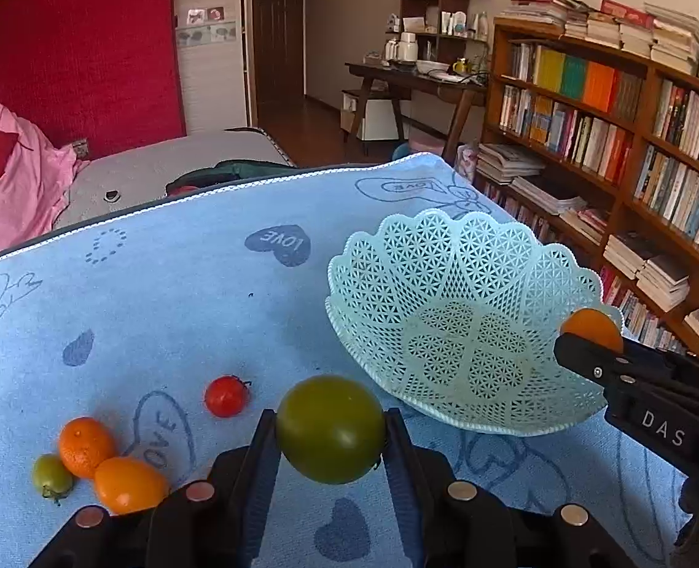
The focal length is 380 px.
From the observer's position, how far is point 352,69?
2.367 m

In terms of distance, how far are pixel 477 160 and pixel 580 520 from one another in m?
1.899

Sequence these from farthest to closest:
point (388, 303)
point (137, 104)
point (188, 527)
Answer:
point (137, 104)
point (388, 303)
point (188, 527)

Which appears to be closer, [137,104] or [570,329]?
[570,329]

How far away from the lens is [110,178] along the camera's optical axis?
58.58 inches

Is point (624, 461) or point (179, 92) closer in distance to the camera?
point (624, 461)

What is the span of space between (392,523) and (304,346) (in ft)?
0.463

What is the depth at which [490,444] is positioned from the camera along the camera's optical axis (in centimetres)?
21.5

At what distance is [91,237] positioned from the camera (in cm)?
38.6

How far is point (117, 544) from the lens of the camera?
54 mm

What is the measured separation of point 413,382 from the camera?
24.5cm

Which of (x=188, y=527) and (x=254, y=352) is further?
(x=254, y=352)

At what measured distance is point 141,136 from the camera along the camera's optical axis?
8.007 feet

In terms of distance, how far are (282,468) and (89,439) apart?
4.71 inches

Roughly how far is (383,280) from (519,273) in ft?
0.402

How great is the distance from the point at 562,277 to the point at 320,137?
3.246m

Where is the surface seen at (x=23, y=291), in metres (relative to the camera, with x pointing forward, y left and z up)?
(0.294, 0.348, 0.003)

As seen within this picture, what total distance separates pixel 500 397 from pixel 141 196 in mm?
1437

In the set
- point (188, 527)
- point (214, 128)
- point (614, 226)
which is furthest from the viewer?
point (214, 128)

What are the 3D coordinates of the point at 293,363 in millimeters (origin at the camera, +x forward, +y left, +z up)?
(260, 40, -56)

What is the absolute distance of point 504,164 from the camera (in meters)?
1.555

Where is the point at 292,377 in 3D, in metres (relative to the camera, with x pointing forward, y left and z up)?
(0.251, 0.039, -0.064)

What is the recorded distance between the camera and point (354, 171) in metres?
0.524
